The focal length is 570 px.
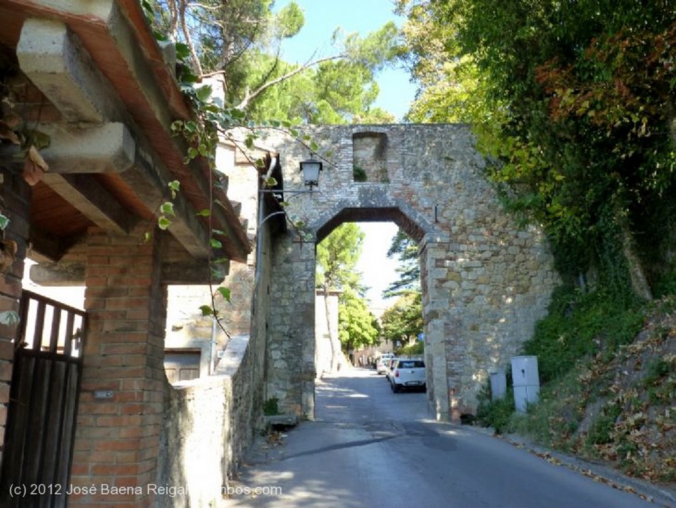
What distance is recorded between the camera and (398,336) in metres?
43.5

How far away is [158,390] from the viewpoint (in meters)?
3.46

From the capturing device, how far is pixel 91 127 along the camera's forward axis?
6.30 feet

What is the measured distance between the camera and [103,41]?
1.68 metres

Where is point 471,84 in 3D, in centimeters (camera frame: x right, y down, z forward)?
(432, -548, 1842)

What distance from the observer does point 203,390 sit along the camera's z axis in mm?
4957

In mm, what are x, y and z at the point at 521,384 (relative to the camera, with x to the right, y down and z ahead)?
(3396, 2402, 10539)

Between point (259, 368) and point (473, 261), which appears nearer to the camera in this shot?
point (259, 368)

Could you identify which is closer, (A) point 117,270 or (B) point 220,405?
(A) point 117,270

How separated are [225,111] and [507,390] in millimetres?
10446

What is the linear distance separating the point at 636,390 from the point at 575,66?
4603 mm

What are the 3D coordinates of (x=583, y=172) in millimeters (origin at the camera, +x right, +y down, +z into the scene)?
(4148, -1370, 9625)

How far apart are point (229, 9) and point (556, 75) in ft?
33.2

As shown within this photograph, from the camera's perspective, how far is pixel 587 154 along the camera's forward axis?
9633 mm

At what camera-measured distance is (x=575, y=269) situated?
1229cm

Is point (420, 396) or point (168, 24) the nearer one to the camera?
point (168, 24)

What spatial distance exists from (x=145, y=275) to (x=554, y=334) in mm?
10181

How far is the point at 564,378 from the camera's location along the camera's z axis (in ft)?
32.2

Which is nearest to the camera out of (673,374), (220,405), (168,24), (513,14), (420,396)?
(220,405)

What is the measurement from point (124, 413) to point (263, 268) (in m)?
7.84

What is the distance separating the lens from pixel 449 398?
1227 centimetres

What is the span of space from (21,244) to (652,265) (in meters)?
10.3

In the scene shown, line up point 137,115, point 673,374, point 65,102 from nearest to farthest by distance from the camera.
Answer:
point 65,102 → point 137,115 → point 673,374
